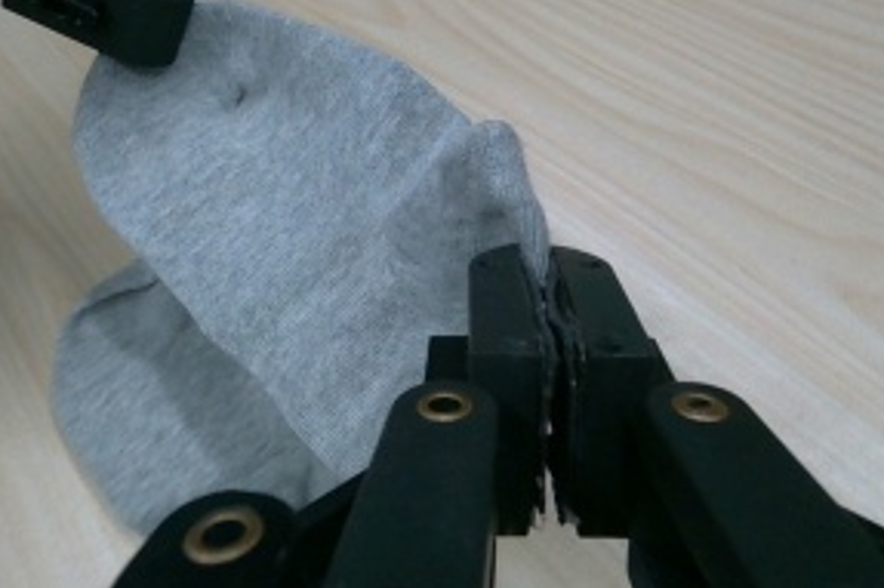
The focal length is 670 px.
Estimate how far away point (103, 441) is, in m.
0.19
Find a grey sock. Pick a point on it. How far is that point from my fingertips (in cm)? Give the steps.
Where the fingertips would meet: pixel (529, 297), depth ≈ 11.2 cm
Grey sock: pixel (297, 183), depth ≈ 16.2 cm
Ahead = object depth - fingertip depth = 16.2 - 11.2 = 5.0 cm
Right of the fingertips ≈ -5.2 cm
Down from the fingertips ≈ -2.5 cm
Total distance = √(ahead² + right² + down²) = √(5.0² + (-5.2)² + (-2.5)²) = 7.6 cm
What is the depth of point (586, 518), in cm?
7.7
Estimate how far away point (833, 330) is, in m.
0.20
